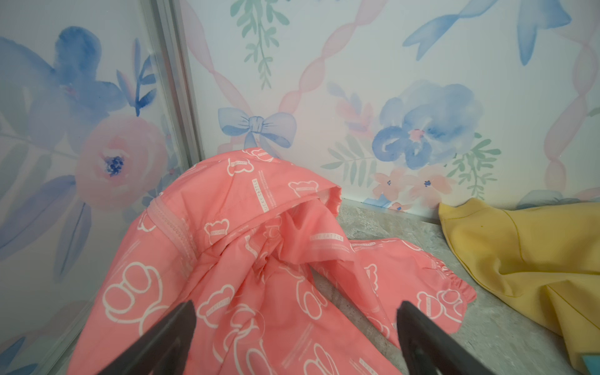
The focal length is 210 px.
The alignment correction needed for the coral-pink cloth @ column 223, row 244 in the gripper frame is 7cm to the left and 5cm down.
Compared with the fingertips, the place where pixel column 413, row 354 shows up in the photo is lower.
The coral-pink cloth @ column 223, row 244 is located 14cm from the end effector's fingertips.
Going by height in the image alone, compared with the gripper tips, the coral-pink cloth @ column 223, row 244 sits higher.
